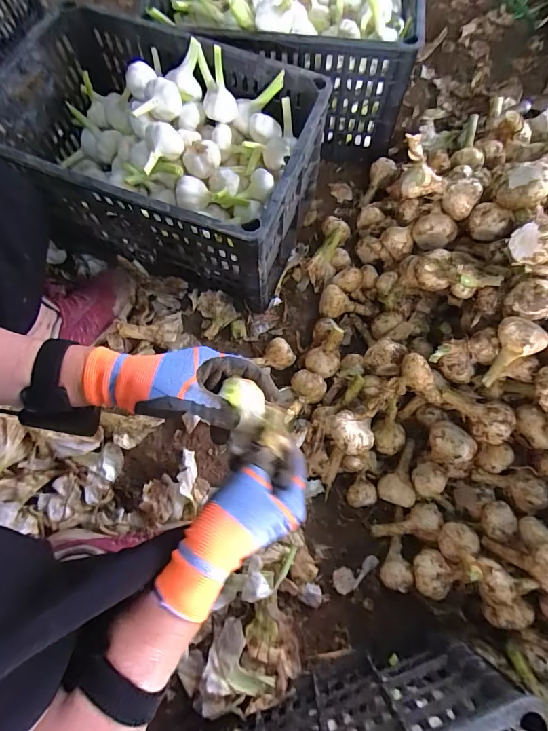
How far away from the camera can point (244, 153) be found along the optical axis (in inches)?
23.01

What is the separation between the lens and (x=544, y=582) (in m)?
0.412

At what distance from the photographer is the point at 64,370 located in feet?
1.125

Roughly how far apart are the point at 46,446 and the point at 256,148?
543mm

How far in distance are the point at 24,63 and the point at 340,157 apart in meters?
0.540

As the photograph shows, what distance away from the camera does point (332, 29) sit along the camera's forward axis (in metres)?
0.577

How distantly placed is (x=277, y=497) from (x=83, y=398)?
0.205 meters

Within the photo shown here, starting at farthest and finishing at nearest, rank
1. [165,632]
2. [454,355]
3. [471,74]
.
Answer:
[471,74], [454,355], [165,632]

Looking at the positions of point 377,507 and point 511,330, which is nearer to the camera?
point 511,330

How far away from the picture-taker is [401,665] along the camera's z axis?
1.456 feet

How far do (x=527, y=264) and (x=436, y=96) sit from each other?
0.571 meters

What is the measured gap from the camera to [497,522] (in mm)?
480

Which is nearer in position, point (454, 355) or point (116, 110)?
point (454, 355)

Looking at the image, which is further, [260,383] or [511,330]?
[511,330]

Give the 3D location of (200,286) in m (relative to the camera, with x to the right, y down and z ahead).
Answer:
(-0.126, -0.139, 0.660)

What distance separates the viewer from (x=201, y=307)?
677mm

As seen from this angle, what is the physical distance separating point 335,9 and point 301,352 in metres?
0.596

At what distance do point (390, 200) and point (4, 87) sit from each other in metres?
0.606

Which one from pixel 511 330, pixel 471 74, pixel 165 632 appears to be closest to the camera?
pixel 165 632

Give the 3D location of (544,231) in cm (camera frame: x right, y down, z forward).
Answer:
(32.8, -16.3, 44.1)

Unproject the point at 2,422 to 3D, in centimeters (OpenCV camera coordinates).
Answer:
(-38.8, 8.0, 56.3)

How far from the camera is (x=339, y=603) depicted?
0.526 meters

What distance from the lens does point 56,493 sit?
57.6 centimetres
